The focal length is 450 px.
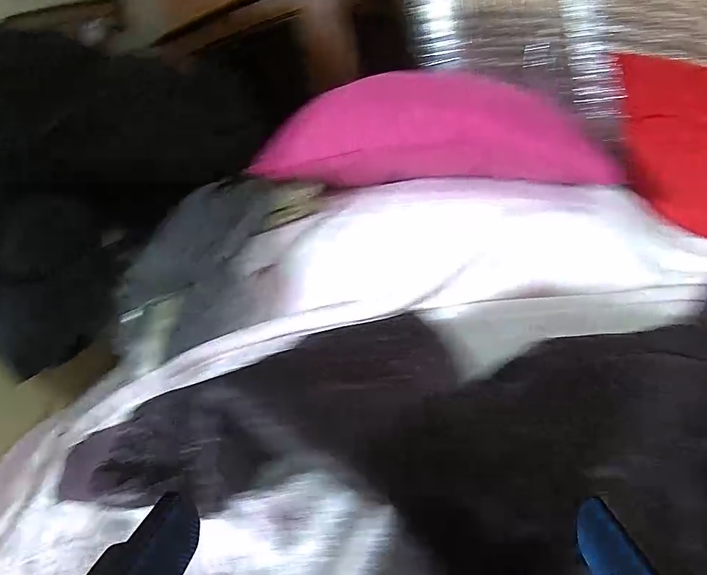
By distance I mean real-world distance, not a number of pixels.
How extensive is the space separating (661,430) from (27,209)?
0.524m

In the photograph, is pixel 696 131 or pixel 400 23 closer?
pixel 696 131

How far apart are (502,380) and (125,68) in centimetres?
53.9

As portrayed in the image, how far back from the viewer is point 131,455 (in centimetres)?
26.5

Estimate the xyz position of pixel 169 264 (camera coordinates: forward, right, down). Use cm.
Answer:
(43.2, -18.9, -2.9)

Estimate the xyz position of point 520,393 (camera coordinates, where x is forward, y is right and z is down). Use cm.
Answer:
(24.3, 9.9, 6.0)

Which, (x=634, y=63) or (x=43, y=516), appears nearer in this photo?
(x=43, y=516)

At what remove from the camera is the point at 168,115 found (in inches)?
18.25

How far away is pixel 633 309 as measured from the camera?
33.0 cm

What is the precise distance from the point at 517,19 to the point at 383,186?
20.75 inches

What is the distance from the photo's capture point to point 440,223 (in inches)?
18.05

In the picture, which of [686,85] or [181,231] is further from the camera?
[686,85]

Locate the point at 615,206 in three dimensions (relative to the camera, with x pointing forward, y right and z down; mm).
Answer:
(423, 283, -101)

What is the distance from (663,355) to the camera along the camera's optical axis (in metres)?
0.252

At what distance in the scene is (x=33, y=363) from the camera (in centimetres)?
33.1

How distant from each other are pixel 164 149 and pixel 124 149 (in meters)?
0.050

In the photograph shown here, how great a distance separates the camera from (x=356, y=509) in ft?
0.694

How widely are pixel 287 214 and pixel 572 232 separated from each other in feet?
1.040

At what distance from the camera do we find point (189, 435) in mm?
275

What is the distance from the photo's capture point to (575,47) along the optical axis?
0.687 m

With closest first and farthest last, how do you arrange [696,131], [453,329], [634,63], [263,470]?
[263,470] < [453,329] < [696,131] < [634,63]

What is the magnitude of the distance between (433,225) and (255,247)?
0.210 metres

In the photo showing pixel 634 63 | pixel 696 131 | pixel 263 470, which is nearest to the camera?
pixel 263 470
